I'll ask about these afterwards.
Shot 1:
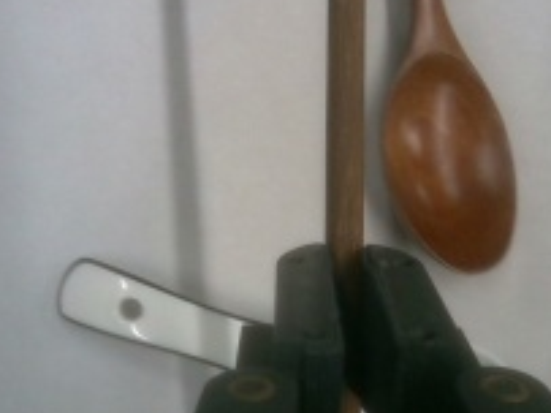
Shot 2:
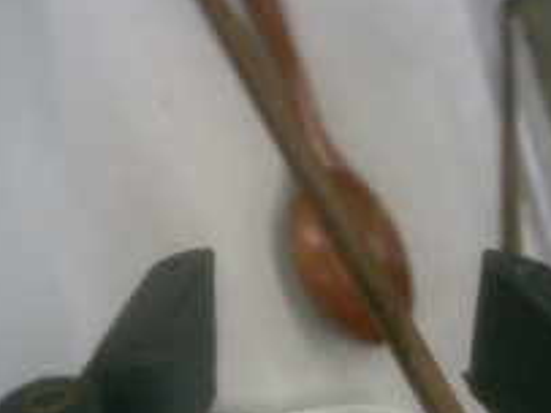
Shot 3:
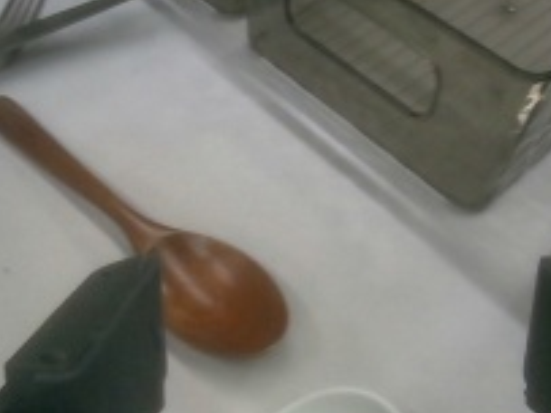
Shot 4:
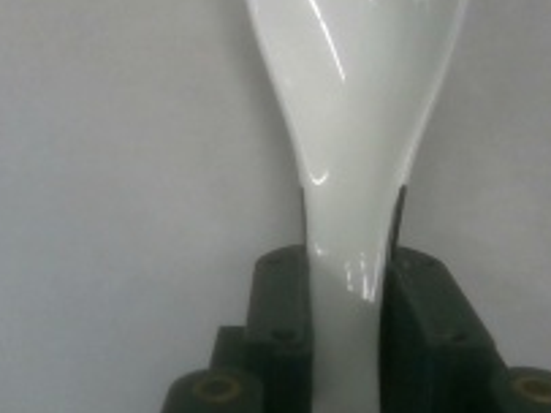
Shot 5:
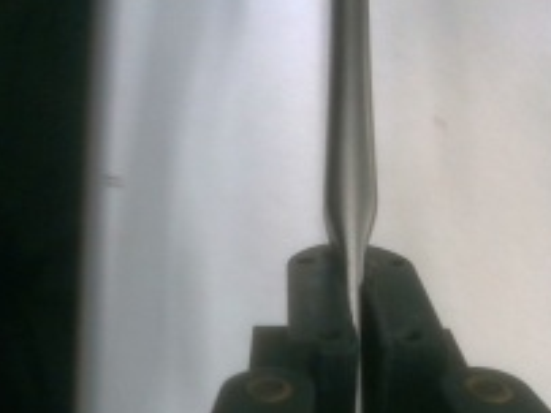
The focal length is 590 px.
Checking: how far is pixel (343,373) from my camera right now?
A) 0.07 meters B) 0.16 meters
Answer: A)
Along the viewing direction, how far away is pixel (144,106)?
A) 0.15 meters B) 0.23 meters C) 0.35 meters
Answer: A)
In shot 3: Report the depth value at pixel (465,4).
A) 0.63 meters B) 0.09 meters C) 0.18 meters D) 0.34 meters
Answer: D)
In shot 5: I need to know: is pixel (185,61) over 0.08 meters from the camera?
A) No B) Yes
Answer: B)
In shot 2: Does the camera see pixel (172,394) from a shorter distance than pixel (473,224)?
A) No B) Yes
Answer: B)
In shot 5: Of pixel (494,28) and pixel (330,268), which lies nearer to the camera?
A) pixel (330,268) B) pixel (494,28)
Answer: A)
